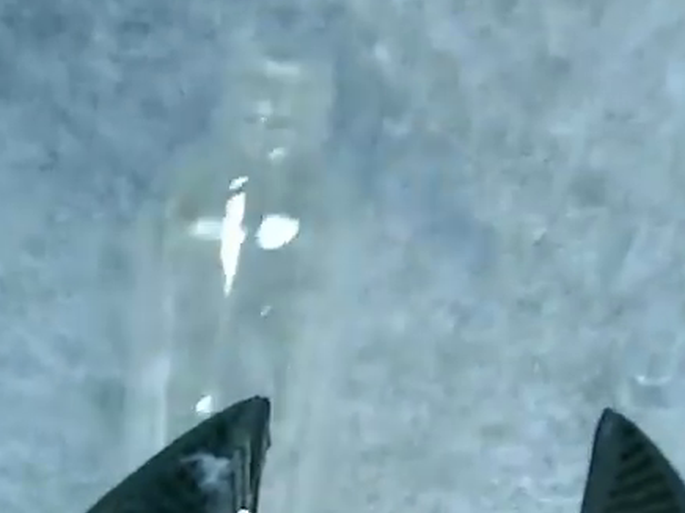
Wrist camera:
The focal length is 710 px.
How far back from the lens is the spot at [385, 11]? No need to be exact.
=> 13cm
How far is the spot at [77, 441] located from the spot at [16, 392]? No need to be exact.
=> 2cm
Tell me the distance from the viewpoint to the spot at [560, 181]. No need to be exact.
=> 14cm
